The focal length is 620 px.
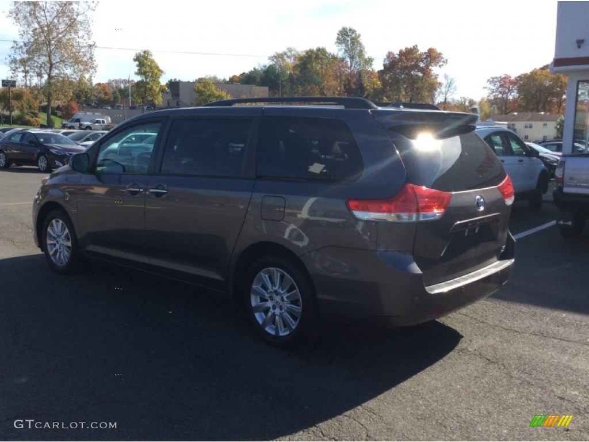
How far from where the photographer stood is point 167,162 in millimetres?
5809

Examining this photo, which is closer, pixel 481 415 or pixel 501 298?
pixel 481 415

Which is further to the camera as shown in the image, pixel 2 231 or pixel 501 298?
pixel 2 231

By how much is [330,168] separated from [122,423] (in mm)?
2290

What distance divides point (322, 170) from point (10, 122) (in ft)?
207

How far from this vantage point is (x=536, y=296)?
21.5ft

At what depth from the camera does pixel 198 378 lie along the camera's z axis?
14.5 feet

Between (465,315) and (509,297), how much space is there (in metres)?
0.92

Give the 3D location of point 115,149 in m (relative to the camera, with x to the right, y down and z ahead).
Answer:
(-1.84, -0.73, 6.44)

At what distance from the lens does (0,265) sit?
24.4ft

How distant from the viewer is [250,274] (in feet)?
16.7

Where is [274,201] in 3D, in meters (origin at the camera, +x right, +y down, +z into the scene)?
(-0.15, -0.15, 4.86)

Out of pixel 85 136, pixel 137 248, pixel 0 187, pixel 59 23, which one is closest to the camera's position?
pixel 137 248

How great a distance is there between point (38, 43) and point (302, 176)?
4055cm

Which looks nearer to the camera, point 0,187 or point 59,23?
point 0,187

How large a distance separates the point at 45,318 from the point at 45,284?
1.17 m

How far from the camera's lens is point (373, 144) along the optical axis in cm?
454

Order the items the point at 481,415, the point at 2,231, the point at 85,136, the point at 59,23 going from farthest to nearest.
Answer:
1. the point at 59,23
2. the point at 85,136
3. the point at 2,231
4. the point at 481,415

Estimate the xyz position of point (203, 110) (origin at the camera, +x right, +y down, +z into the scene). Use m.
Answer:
(-0.83, -1.02, 5.73)

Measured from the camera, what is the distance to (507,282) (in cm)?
711

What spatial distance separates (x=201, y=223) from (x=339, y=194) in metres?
1.43

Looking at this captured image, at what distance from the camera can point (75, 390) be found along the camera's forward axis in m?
4.19

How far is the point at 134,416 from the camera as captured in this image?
3859mm
